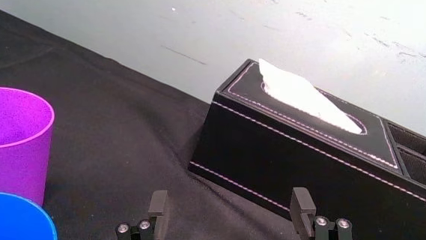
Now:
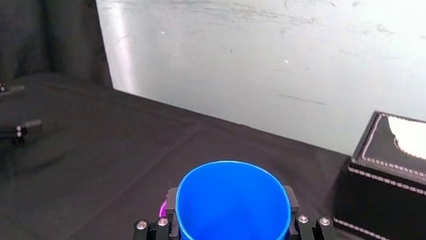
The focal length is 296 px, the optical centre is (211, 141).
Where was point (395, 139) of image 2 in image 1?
[262, 83]
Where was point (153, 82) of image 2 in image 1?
[9, 0]
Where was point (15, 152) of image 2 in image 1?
out of view
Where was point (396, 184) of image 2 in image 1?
[256, 122]
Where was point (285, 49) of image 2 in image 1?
out of view
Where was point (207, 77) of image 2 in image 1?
[81, 9]
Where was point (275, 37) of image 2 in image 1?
out of view
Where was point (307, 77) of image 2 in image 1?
[192, 32]
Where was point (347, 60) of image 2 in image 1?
[233, 21]
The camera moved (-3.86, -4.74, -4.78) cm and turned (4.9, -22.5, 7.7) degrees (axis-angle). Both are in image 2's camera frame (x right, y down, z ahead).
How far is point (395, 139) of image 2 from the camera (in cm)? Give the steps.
Same point in image 1: (262, 83)
Lens distortion: small
Corrected for the turn = (262, 83) rotated by (-4.9, 22.5, -7.7) degrees = (387, 86)
Disparity in y = 86 - 139 = -53 px
Pixels from centre = 86 - 141 = -55 px
Depth = (focal length · move down - pixels from centre · move ahead) / disparity = (296 · (-4.74) - (-55) · (-4.78)) / (-53) = (-1403.04 - 262.9) / (-53) = -1665.94 / (-53) = 31.4 cm
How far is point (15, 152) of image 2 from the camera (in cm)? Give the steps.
Same point in image 1: out of view, so can't triangulate
Depth by eye ≈ 48.9 cm
